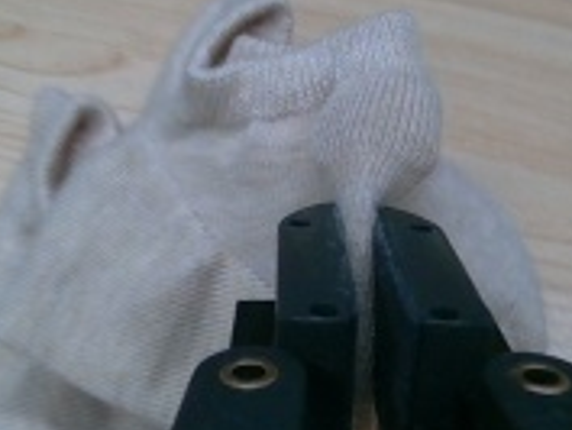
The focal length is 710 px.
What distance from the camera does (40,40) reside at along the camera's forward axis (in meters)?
0.200

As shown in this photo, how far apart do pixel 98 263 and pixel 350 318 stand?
58 mm

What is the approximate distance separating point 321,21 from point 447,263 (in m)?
0.127

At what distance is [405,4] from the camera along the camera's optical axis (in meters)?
0.203

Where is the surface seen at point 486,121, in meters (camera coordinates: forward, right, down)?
(0.178, 0.051, -0.024)

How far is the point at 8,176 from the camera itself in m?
0.172

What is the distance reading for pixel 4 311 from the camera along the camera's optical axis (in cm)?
12.0

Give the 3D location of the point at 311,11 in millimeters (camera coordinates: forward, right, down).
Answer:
(203, 7, -58)

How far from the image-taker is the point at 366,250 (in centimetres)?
10.6

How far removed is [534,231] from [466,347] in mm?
92

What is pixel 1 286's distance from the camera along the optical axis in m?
0.127

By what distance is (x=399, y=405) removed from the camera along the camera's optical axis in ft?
0.267

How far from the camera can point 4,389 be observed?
11.4cm

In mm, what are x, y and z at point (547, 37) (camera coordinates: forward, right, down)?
(194, 72, -49)

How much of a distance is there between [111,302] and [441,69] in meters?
0.114

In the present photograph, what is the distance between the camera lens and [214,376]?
7.1 cm

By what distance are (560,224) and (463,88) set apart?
4.6cm
